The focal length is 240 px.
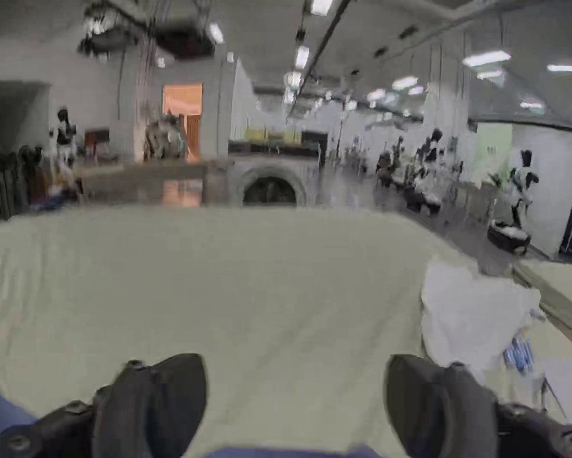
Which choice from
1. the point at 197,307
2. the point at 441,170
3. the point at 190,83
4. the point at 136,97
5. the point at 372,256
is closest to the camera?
the point at 197,307

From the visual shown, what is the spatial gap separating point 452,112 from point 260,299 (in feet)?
24.011

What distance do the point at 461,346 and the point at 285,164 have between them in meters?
1.364

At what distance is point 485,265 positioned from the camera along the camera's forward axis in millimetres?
2074

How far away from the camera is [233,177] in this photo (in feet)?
4.919

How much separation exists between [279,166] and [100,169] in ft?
3.399

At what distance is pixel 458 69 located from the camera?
4.586m

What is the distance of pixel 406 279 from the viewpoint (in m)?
0.517

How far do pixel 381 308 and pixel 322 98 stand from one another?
8468 millimetres

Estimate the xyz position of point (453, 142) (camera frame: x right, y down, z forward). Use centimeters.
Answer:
(454.8, -246.8, 530.4)

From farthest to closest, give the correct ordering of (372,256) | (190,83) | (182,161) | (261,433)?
(190,83), (182,161), (372,256), (261,433)

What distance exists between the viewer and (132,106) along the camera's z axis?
4.763 meters

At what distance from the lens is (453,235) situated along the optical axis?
292.0 cm

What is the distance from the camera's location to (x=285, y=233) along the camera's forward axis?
74.5cm

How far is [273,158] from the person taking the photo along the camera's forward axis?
1463mm

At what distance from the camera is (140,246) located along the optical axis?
1.920 feet

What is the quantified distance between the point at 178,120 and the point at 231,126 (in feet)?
17.552

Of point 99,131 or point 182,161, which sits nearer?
point 182,161

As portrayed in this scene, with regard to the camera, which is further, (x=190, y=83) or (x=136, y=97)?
(x=190, y=83)

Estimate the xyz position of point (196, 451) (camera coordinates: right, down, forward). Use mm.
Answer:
(-100, 232, 169)

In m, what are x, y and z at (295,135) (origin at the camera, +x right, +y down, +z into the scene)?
(0.312, -3.119, 7.675)

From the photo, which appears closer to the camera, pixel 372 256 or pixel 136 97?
pixel 372 256

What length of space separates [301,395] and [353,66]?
9.396 metres
